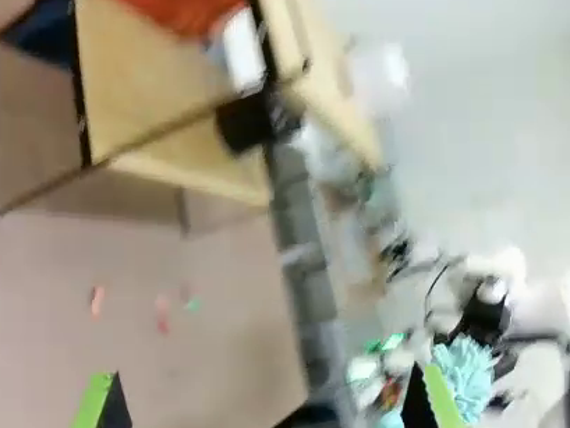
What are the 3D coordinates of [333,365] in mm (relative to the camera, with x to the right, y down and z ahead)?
(209, 630, 2037)

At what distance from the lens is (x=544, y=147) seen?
3.31 m

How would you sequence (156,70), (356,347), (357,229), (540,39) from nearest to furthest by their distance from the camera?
(156,70) < (356,347) < (357,229) < (540,39)

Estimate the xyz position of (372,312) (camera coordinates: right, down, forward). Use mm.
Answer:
(478, 528, 2665)

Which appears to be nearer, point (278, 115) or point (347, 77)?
point (347, 77)

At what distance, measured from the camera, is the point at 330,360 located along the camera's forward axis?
80.39 inches

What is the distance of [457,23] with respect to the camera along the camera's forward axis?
9.597ft

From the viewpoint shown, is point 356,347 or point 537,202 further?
point 537,202

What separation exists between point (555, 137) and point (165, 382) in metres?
3.44

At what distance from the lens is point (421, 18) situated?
2869 millimetres

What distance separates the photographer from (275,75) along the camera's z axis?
348 millimetres

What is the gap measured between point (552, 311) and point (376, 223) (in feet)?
6.79

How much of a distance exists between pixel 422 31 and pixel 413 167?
42.63 inches

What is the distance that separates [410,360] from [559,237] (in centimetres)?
188.5

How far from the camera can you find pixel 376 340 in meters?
2.61

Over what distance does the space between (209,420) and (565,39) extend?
3.56 metres

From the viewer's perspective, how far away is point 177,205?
0.84m

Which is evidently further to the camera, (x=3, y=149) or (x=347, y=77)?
(x=347, y=77)

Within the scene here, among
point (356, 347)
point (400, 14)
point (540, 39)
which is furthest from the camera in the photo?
point (540, 39)

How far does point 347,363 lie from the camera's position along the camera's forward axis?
80.85 inches

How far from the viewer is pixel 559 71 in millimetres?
3236

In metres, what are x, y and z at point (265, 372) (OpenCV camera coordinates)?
(-0.036, 0.314, 0.968)

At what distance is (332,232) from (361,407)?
30.07 inches
